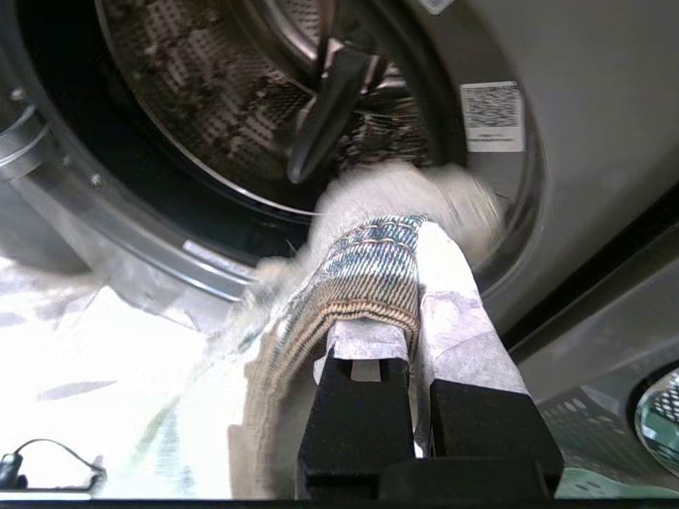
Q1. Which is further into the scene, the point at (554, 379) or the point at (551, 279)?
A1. The point at (554, 379).

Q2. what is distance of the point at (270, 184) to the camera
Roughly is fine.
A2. 0.72 meters.

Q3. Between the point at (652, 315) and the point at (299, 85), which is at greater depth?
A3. The point at (299, 85).

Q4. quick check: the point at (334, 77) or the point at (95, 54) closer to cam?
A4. The point at (95, 54).

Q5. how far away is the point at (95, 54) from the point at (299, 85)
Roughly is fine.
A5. 0.46 meters.

